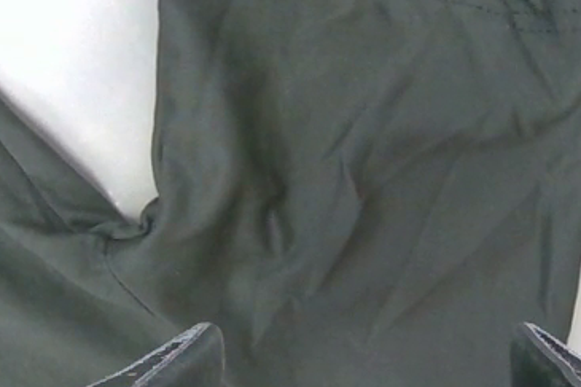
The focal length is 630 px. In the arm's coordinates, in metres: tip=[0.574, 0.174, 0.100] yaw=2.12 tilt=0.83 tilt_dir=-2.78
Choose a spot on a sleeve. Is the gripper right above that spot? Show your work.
Sleeve: at (381, 137)
Where the gripper would land: (327, 299)
Gap right in the picture: about 0.019 m
Gap up in the picture: about 0.056 m
Picture right, in the arm's axes = (cos(yaw), sin(yaw)) = (cos(2.12), sin(2.12)) = (-0.522, 0.853)
Picture up, in the arm's axes = (-sin(yaw), cos(yaw)) = (-0.853, -0.522)
Move = gap right * picture right + gap up * picture up = 0.019 * (-0.522, 0.853) + 0.056 * (-0.853, -0.522) = (-0.058, -0.013) m
Target = tip + move = (0.574, 0.174) + (-0.058, -0.013) = (0.516, 0.161) m
Distance to move = sqrt((-0.058)^2 + (-0.013)^2) = 0.059 m
Lined up (within 0.02 m)? 0.059 >= 0.02, so no
